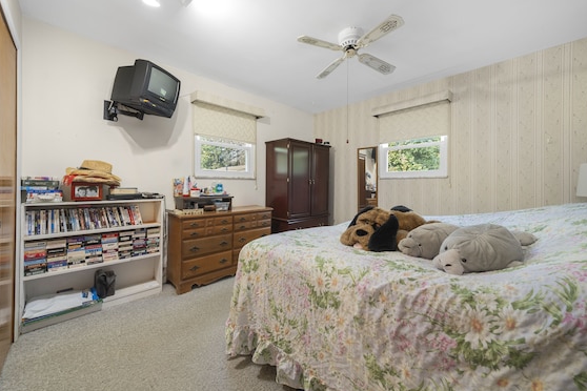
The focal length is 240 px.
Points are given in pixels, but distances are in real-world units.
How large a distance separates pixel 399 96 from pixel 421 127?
63cm

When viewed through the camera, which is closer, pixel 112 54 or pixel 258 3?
pixel 258 3

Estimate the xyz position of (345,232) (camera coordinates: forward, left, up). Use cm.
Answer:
(158, -35, -24)

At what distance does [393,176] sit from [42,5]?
4.25 meters

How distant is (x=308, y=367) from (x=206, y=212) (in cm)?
206

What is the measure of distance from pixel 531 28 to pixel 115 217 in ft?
14.3

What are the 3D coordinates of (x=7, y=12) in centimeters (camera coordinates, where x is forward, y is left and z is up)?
(144, 174, 112)

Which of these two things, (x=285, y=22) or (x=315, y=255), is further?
(x=285, y=22)

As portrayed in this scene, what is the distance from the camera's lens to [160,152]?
113 inches

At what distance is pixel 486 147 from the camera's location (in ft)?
9.47

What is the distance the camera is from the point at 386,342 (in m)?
0.96

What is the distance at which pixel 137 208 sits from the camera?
2572 mm

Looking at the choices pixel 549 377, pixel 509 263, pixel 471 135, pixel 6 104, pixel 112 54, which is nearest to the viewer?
pixel 549 377

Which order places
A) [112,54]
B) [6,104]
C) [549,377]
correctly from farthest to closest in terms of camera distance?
[112,54] > [6,104] > [549,377]

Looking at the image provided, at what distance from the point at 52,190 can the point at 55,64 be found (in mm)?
1213

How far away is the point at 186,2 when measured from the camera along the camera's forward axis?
1.67 metres

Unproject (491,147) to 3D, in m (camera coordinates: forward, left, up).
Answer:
(2.85, -2.41, 0.59)

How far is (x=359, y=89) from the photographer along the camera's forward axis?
11.8 feet

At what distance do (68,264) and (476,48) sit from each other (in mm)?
4479

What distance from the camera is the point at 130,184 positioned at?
2676mm

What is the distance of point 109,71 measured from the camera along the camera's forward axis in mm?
2507

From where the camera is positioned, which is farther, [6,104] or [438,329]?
[6,104]

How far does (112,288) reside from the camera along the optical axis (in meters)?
2.38
